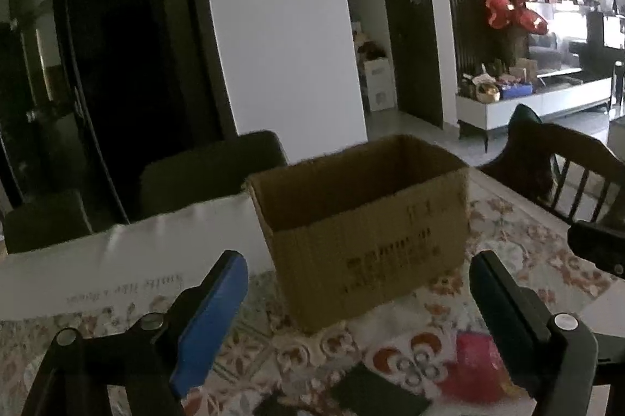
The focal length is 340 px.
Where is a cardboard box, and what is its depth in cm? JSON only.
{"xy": [363, 224], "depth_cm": 31.8}
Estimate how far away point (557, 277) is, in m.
0.358
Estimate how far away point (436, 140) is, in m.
2.798
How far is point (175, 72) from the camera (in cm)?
133.7
